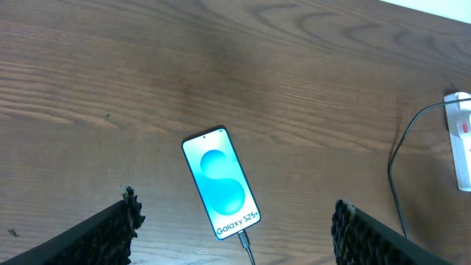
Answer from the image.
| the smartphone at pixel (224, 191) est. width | 7.3 cm. |
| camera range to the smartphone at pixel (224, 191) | 36.5 cm. |
